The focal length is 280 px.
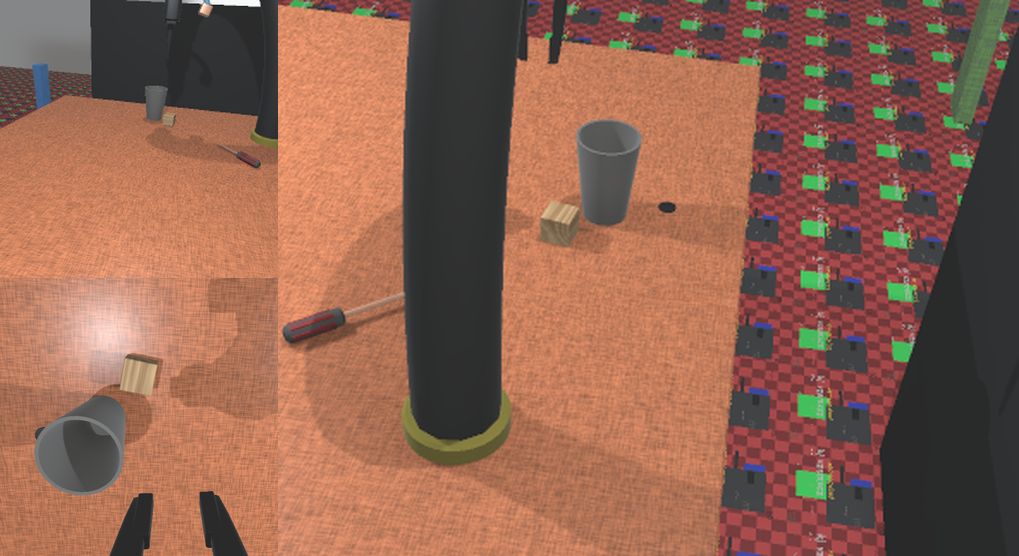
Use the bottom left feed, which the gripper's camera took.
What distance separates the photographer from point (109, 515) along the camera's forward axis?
1.176 ft

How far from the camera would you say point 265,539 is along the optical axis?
35.6cm

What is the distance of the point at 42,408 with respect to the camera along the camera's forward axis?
1.045 ft

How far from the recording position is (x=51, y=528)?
37.0 cm

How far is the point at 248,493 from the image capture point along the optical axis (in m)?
0.336

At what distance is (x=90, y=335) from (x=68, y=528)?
237 millimetres

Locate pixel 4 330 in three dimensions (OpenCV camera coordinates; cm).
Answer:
(-13.1, -8.6, 29.4)

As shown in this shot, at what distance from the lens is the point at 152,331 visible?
0.282m

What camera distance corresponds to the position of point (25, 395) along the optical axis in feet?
1.033

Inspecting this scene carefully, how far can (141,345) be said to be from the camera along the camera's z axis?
11.33 inches

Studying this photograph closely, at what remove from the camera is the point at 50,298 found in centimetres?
28.0

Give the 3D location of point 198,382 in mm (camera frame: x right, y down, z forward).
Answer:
(63, -37, 296)

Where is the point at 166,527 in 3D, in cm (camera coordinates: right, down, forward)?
(3.6, 14.0, 35.9)
